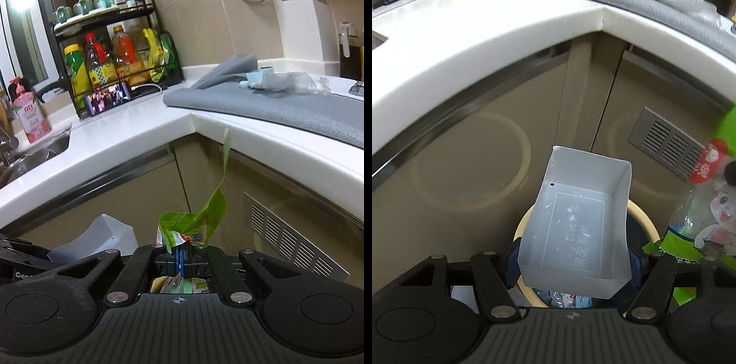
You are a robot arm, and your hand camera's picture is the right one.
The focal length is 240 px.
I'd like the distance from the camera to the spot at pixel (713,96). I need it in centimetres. Roughly 25.6cm.
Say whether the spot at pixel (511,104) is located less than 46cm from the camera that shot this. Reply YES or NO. YES.
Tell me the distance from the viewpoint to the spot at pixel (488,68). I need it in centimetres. Roughly 18.9cm.
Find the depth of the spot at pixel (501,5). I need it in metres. Roughly 0.225m.
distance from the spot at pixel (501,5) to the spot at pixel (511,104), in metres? Roughly 0.129m.
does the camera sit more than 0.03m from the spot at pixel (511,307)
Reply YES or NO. YES.
